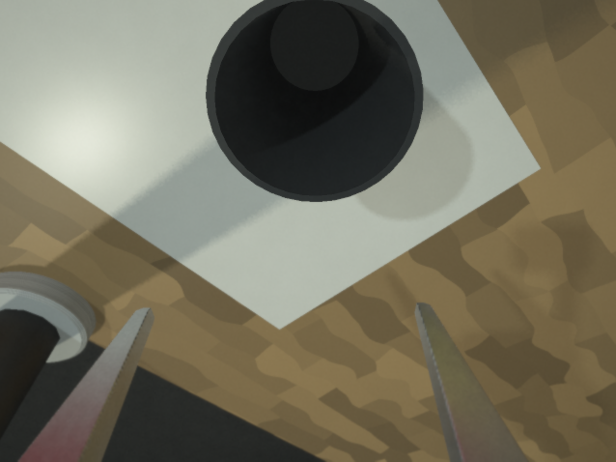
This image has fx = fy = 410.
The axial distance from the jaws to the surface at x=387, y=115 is 8.7 centimetres.
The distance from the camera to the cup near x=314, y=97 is 22.3 centimetres.
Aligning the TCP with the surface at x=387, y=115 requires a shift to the right.
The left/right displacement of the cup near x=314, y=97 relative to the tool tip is 0.8 centimetres to the right.
